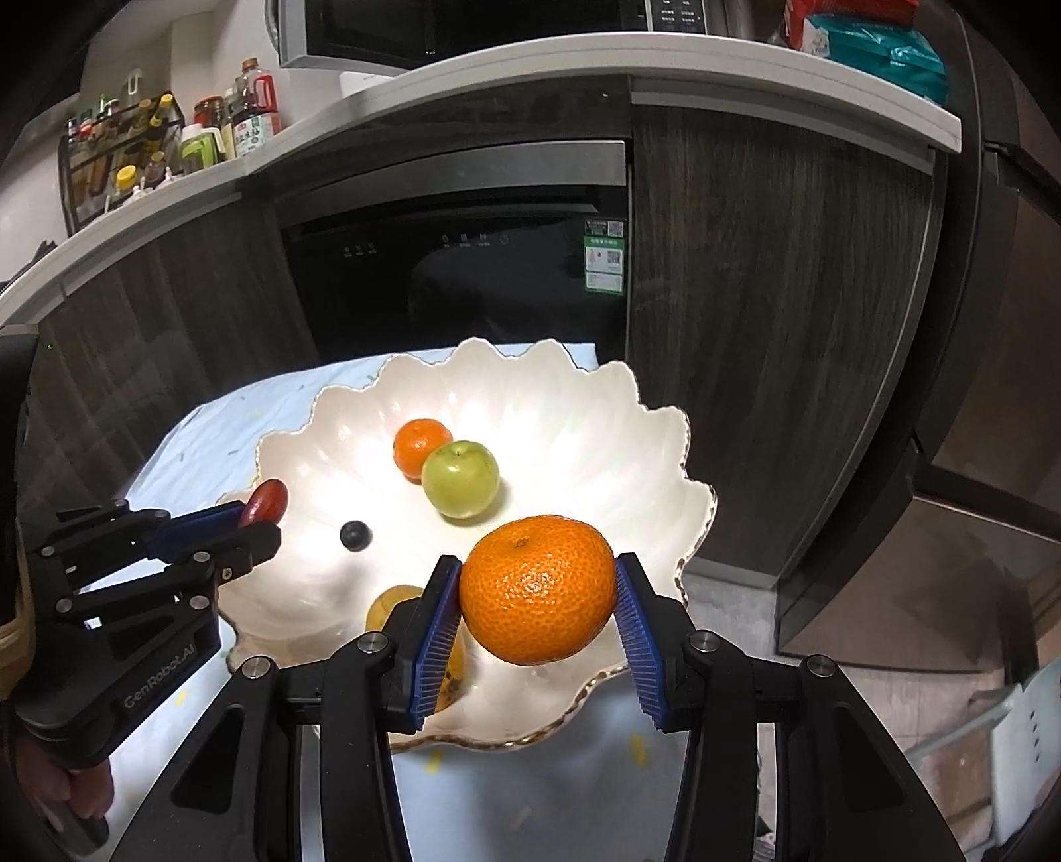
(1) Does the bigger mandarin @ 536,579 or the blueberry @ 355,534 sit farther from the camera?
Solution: blueberry
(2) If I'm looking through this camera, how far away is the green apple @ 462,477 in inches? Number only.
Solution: 9.1
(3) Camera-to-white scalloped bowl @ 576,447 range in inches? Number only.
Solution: 10.8
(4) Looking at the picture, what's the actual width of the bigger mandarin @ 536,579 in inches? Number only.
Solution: 1.7
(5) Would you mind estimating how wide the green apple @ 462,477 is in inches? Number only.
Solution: 1.8
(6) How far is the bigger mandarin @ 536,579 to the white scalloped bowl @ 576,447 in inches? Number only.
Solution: 7.2
